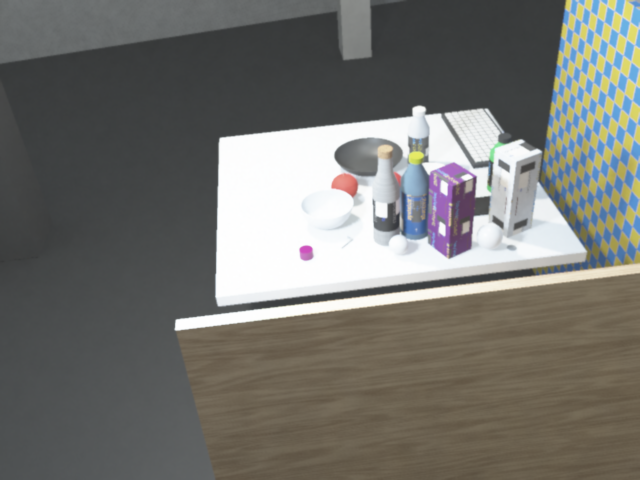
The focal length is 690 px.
1. Can I get the width of the box at 514,187?
0.09 m.
2. What is the distance between the camera and the box at 514,187?
1.45 m.
3. Report the longest visible dimension of the box at 514,187.
0.21 m.
